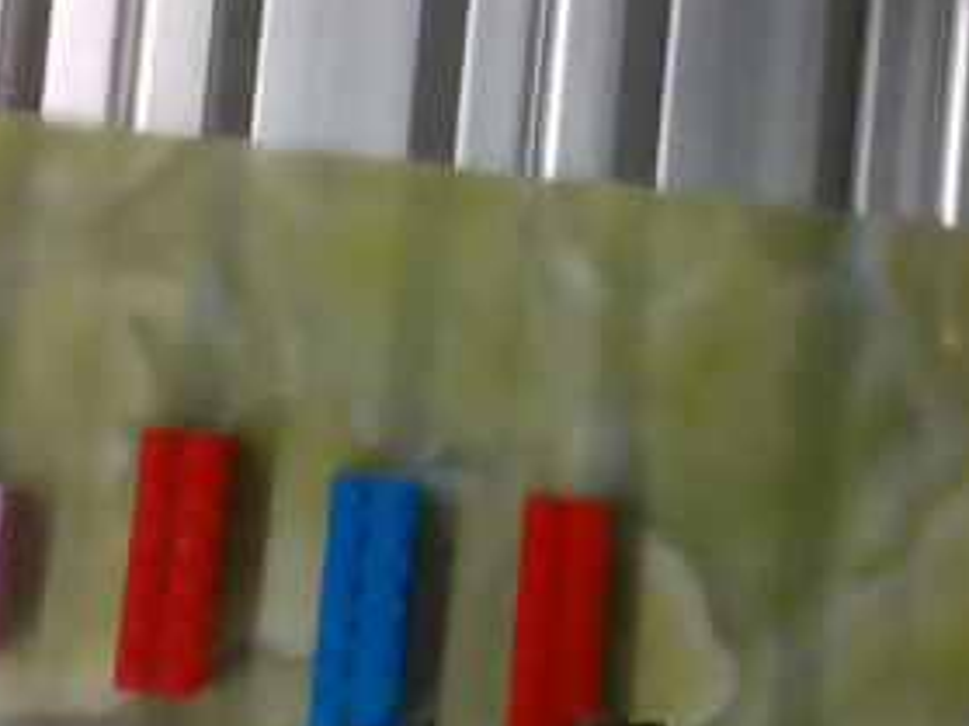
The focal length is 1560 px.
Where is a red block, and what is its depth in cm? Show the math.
Pixel: (567, 522)
Edge pixels: (518, 627), (601, 634)
Size in the image = sqrt((601 - 518)**2 + (634 - 627)**2) = 83 px
Real size ~ 1.5 cm
Depth = focal length * real size / size in the image = 1560 * 1.5 / 83 = 28.2 cm
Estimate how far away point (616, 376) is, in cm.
29.6
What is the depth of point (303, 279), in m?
0.294
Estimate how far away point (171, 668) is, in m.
0.278
